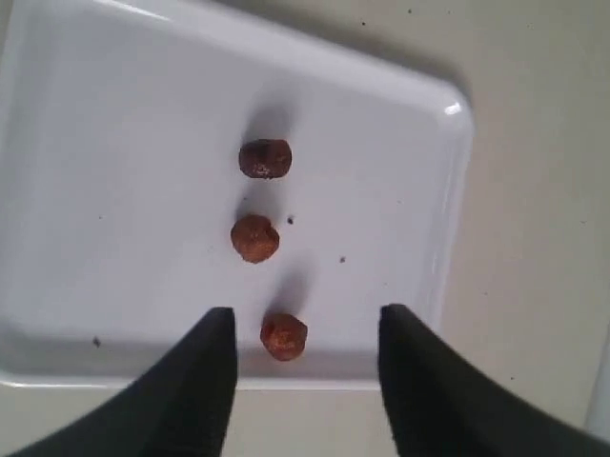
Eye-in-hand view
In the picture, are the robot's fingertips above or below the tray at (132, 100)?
below
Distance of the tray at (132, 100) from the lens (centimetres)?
23.1
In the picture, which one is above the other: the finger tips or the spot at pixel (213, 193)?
the spot at pixel (213, 193)
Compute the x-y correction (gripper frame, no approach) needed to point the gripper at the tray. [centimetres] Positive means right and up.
[-8.4, 4.3]
